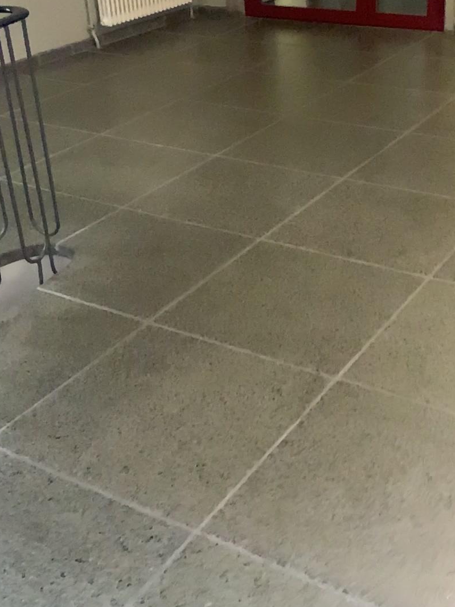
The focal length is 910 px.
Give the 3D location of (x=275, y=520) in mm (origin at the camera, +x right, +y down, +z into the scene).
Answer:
(112, 494, 2121)

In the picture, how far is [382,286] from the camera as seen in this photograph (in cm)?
303

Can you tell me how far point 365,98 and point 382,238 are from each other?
1754 mm

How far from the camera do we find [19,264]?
3313mm

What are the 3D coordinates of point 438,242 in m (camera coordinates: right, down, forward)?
(0.77, -0.22, 3.27)

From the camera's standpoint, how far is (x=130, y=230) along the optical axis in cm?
354

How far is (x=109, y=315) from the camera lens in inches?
118

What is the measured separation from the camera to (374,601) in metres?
1.89

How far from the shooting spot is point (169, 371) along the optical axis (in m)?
2.70

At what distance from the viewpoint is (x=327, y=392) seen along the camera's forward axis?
254 centimetres

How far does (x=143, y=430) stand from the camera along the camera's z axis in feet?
8.07

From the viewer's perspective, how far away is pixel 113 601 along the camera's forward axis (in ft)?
6.42

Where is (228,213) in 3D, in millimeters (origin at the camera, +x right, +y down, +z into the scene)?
(5, -363, 3634)
